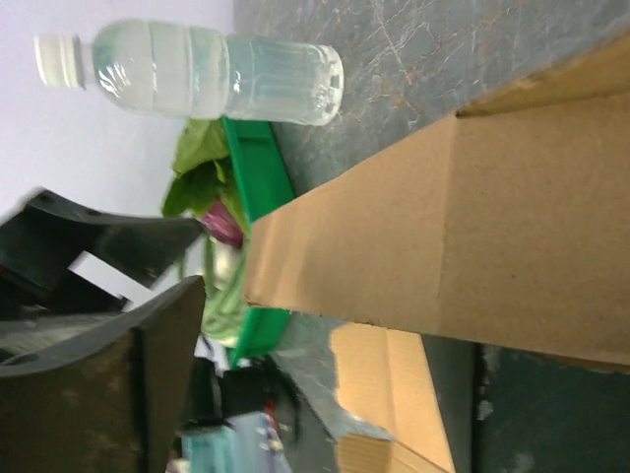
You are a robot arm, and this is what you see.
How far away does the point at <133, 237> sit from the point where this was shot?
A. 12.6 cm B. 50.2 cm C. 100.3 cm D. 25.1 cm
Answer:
D
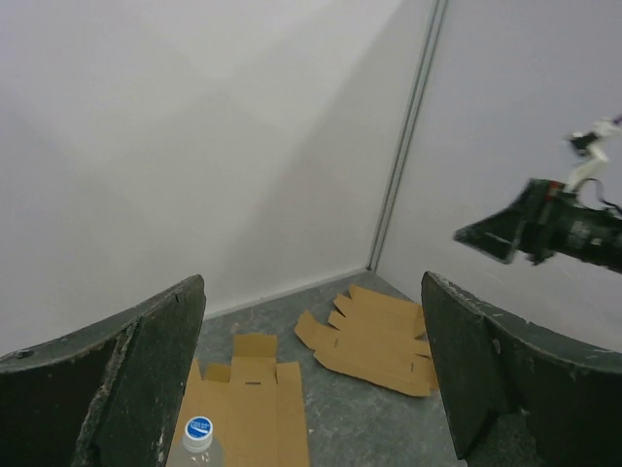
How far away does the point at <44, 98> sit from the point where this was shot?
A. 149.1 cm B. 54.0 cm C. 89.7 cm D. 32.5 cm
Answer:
B
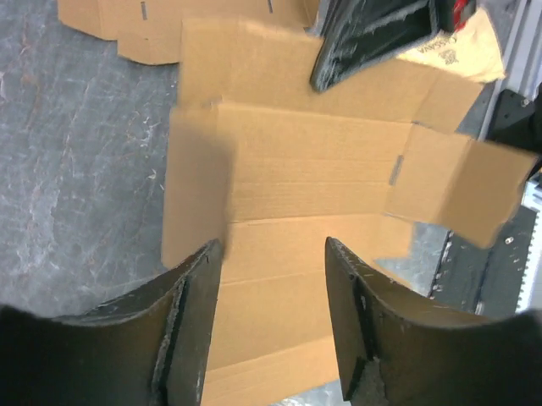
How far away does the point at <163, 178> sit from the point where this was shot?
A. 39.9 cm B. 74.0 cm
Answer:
A
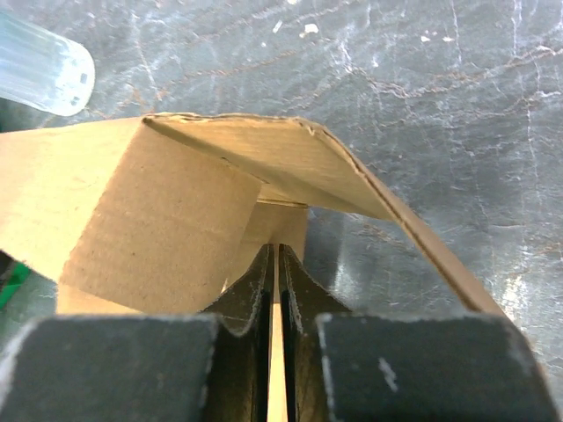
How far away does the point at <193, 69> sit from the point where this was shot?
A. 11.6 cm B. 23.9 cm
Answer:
B
